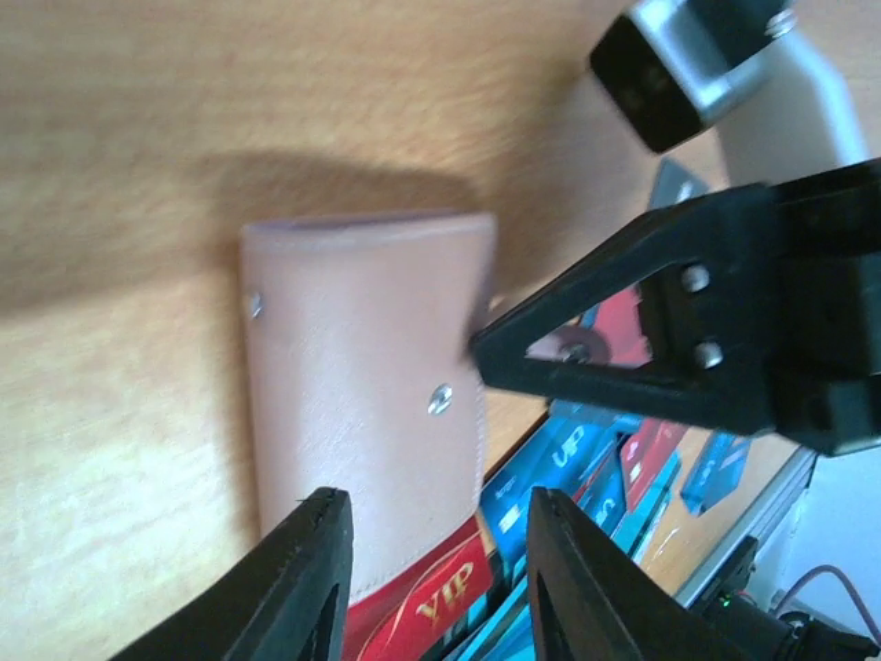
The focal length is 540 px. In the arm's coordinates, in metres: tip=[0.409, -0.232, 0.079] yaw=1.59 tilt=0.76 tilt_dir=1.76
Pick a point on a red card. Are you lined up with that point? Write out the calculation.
Red card: at (405, 618)
Where the gripper would land if it went straight down: (295, 413)
Error right in the picture ~ 0.044 m
Error up in the picture ~ -0.109 m
Picture right, in the arm's axes = (cos(yaw), sin(yaw)) = (cos(1.59), sin(1.59)) = (-0.019, 1.000)
Picture up, in the arm's axes = (-sin(yaw), cos(yaw)) = (-1.000, -0.019)
Move = error right * picture right + error up * picture up = 0.044 * (-0.019, 1.000) + (-0.109) * (-1.000, -0.019) = (0.108, 0.046) m
Target = tip + move = (0.409, -0.232) + (0.108, 0.046) = (0.517, -0.186) m
Distance to move = sqrt(0.108**2 + 0.046**2) = 0.117 m
Lined up (within 0.02 m)? 0.117 >= 0.02, so no
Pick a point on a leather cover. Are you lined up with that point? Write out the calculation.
Leather cover: at (368, 306)
Where the gripper would land if it went straight down: (295, 413)
Error right in the picture ~ 0.021 m
Error up in the picture ~ 0.024 m
Picture right, in the arm's axes = (cos(yaw), sin(yaw)) = (cos(1.59), sin(1.59)) = (-0.019, 1.000)
Picture up, in the arm's axes = (-sin(yaw), cos(yaw)) = (-1.000, -0.019)
Move = error right * picture right + error up * picture up = 0.021 * (-0.019, 1.000) + 0.024 * (-1.000, -0.019) = (-0.024, 0.021) m
Target = tip + move = (0.409, -0.232) + (-0.024, 0.021) = (0.385, -0.211) m
Distance to move = sqrt((-0.024)**2 + 0.021**2) = 0.032 m
Lined up (within 0.02 m)? 0.032 >= 0.02, so no
